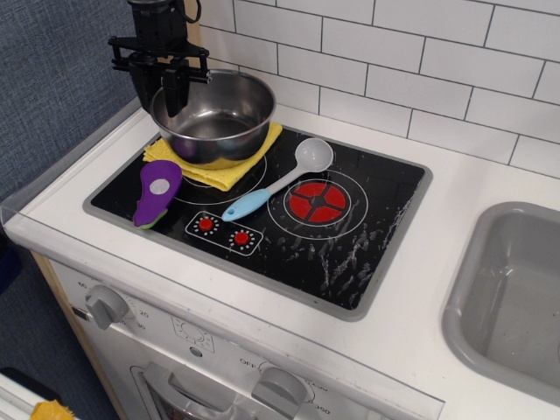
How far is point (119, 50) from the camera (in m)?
0.516
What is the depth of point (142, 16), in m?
0.473
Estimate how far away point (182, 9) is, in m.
0.501
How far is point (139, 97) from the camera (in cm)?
52.4
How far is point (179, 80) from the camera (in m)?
0.499
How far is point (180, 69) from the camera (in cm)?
49.7
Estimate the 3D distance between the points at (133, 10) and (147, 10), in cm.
1.4
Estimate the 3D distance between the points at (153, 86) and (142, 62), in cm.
2.8
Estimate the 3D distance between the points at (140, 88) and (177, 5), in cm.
8.6
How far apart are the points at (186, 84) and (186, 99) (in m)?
0.016
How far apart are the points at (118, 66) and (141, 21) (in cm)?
6.3
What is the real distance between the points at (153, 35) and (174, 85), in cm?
4.7
